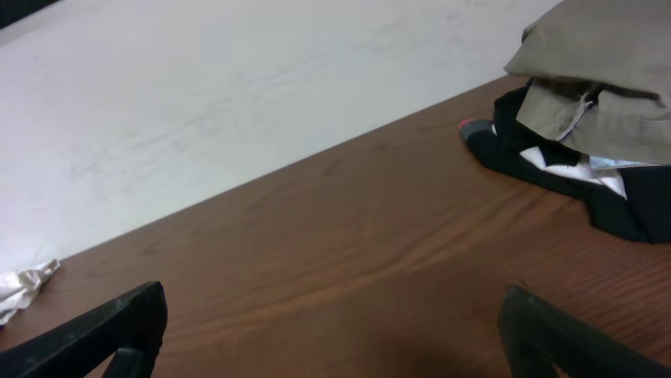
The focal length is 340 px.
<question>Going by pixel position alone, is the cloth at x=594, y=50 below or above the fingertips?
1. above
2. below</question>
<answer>1.</answer>
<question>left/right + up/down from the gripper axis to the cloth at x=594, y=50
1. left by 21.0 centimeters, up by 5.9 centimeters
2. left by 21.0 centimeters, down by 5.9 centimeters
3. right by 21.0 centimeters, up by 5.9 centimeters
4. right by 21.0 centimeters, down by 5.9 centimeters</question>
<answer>3.</answer>
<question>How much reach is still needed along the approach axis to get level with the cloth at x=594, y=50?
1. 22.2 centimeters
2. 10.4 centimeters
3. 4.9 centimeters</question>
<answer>1.</answer>
